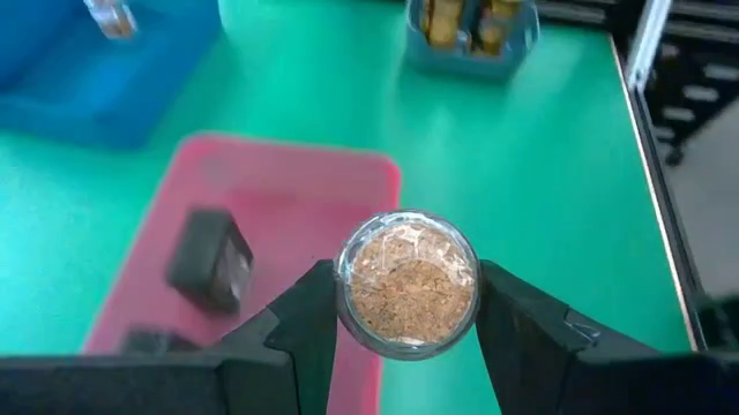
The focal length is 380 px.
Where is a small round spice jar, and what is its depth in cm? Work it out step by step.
Location: (407, 264)
Opposite edges: (407, 211), (407, 359)
Size in the image = 359 - 211 = 148 px
Physical size: about 3.6 cm
Distance = focal length * physical size / size in the image = 380 * 3.6 / 148 = 9.2 cm
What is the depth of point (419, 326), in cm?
8.8
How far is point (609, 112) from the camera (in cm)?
46.0
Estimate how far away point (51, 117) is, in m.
0.340
